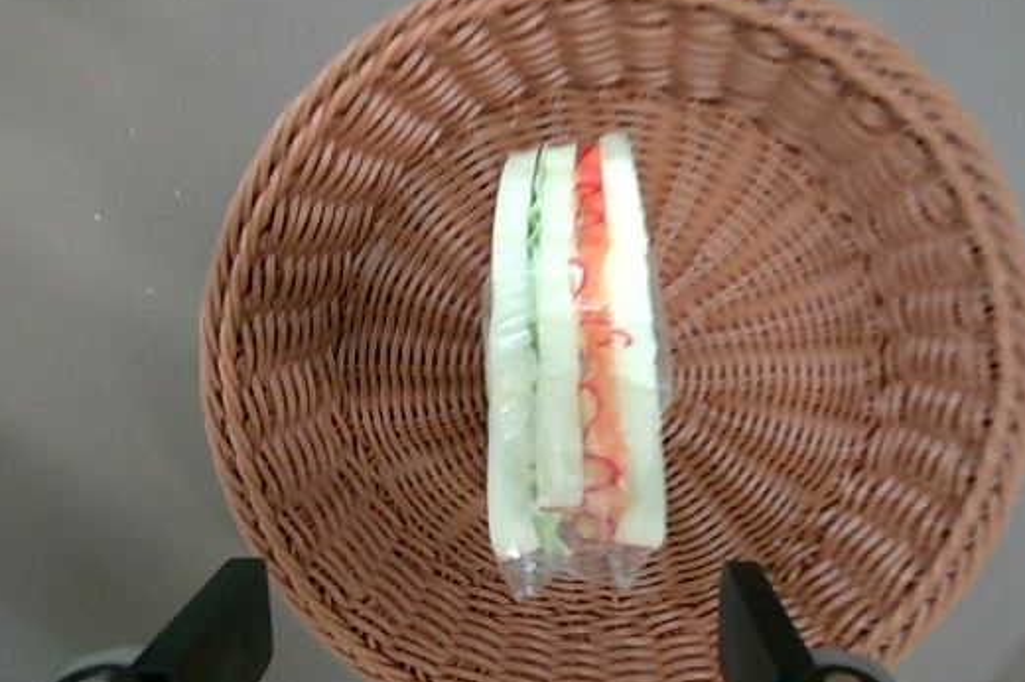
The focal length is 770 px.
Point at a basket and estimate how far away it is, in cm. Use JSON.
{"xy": [838, 247], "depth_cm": 29.5}
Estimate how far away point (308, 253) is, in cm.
28.5
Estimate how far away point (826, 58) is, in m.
0.244
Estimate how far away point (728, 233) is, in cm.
29.3
